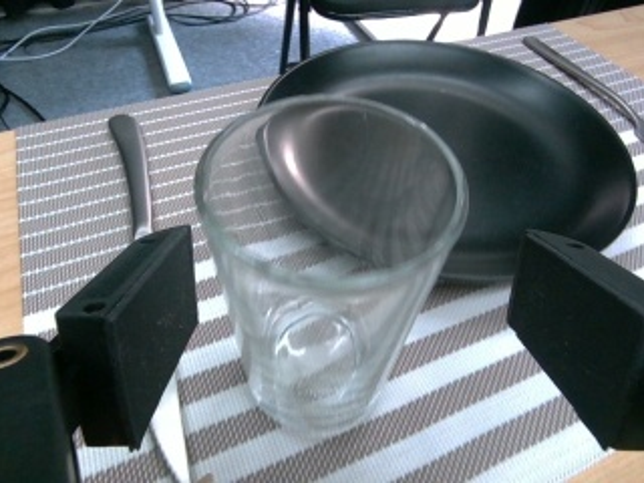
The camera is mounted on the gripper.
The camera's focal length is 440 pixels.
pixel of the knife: (x=135, y=172)
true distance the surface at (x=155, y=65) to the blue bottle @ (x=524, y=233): Not in frame
